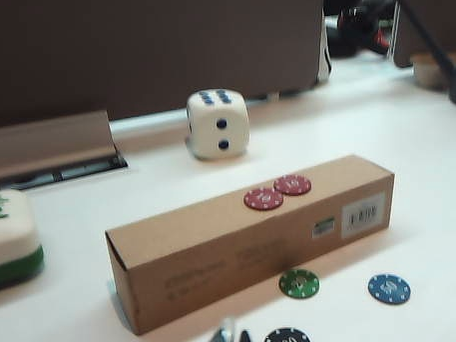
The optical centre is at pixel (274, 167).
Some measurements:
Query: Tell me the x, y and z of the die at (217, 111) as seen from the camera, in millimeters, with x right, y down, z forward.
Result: (-81, -78, 633)
